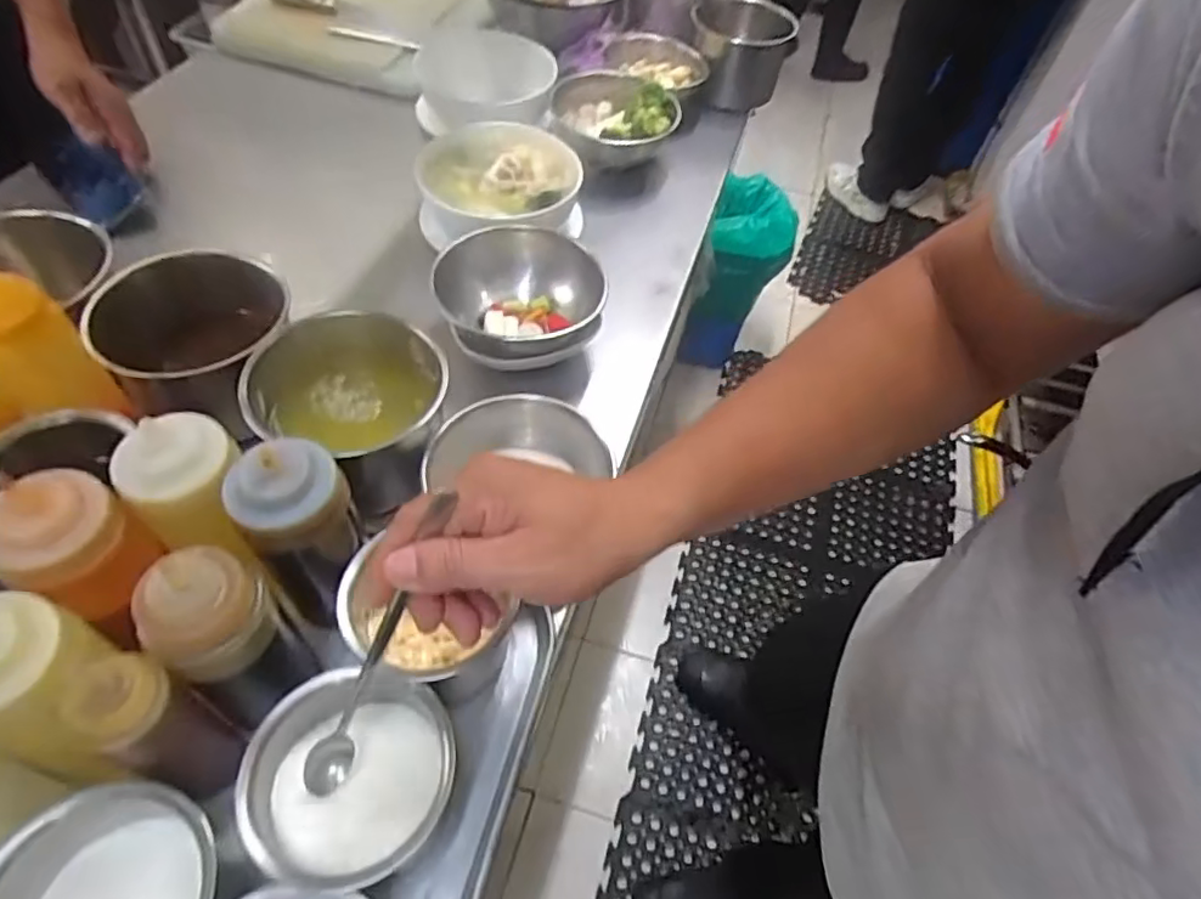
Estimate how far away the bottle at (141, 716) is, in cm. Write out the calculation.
Edges: (74, 674), (234, 781)
Physical span ≈ 11.2 cm
Span in the image = √((234 - 74)² + (781 - 674)²) = 192 px
Focal length ≈ 680 px
Depth = focal length × physical span / span in the image = 680 × 11.2 / 192 = 39.7 cm
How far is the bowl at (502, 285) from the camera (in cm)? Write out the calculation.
Edges: (430, 287), (606, 287)
Physical span ≈ 17.8 cm
Span in the image = 606 - 430 = 176 px
Depth = focal length × physical span / span in the image = 680 × 17.8 / 176 = 68.8 cm
